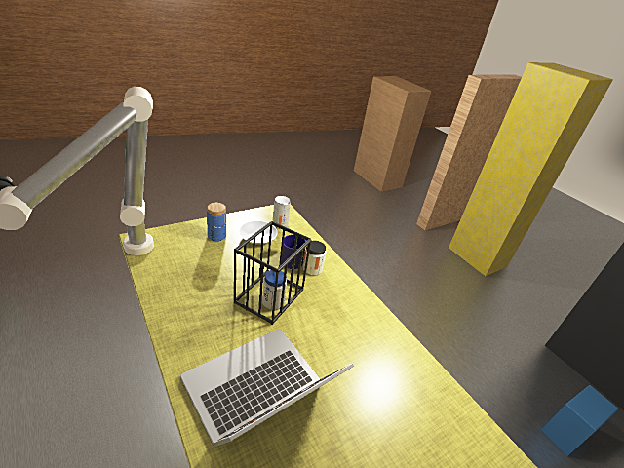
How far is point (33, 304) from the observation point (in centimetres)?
222.7

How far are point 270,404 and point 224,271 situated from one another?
1.701ft

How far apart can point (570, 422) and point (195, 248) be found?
1.96 meters

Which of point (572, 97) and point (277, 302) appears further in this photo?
point (572, 97)

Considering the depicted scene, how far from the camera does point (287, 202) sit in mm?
1501

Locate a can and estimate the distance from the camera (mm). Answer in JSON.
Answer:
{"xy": [281, 211], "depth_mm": 1505}

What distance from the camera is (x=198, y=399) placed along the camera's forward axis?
915 mm

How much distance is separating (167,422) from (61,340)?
799 millimetres

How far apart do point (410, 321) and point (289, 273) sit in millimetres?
1452

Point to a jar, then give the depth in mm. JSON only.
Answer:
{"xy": [269, 290], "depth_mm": 1143}

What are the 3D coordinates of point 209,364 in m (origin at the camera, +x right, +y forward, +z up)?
(-0.272, 0.996, -0.344)

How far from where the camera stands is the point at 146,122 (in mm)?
1098

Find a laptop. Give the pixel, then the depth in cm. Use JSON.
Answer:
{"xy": [250, 385], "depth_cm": 96.1}

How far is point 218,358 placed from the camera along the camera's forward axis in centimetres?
101.4

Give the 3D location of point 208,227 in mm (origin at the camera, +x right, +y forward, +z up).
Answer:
(-388, 1409, 24)

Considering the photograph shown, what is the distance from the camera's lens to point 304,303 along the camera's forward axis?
1.23 m

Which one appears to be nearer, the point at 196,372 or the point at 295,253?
the point at 196,372

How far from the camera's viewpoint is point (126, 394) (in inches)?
73.39

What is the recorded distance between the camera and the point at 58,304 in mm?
2250

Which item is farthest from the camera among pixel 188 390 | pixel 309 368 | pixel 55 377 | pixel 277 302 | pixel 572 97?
pixel 572 97
